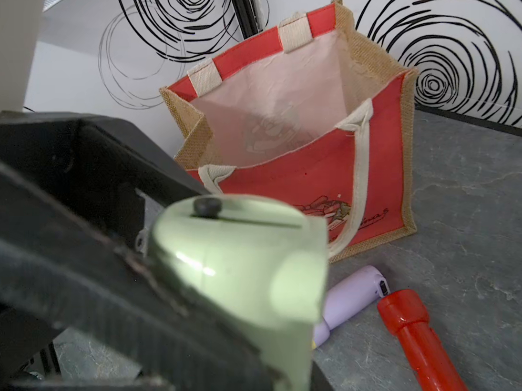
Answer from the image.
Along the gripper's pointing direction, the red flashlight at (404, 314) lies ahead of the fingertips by 18.7 centimeters.
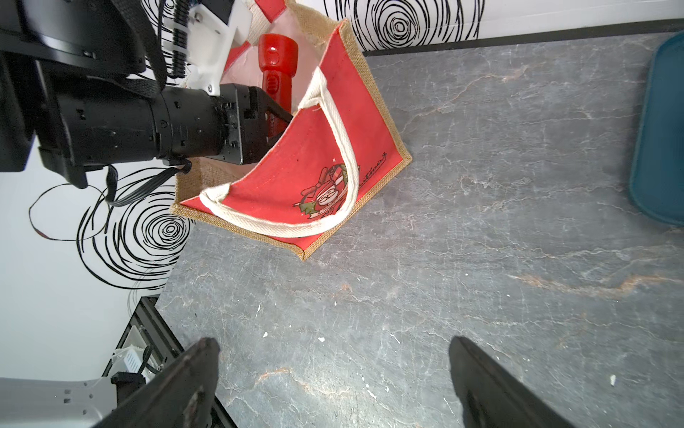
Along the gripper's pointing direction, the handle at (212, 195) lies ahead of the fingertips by 14.5 centimeters.
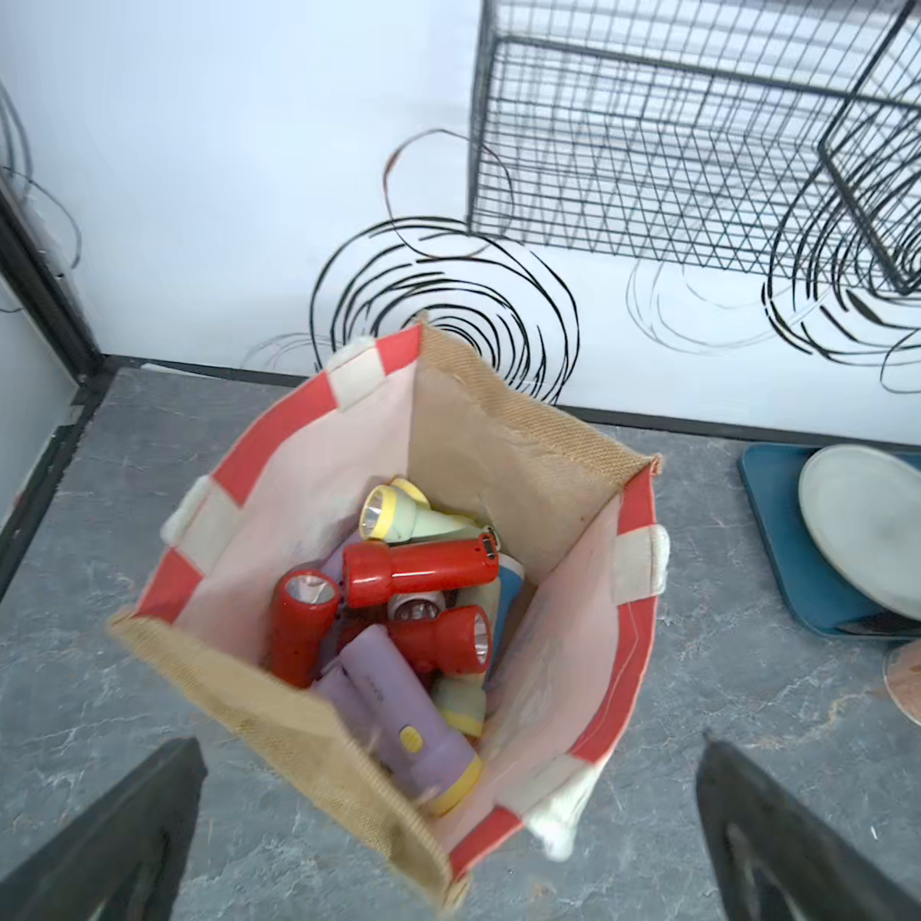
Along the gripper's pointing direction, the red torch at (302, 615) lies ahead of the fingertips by 22.0 centimeters.
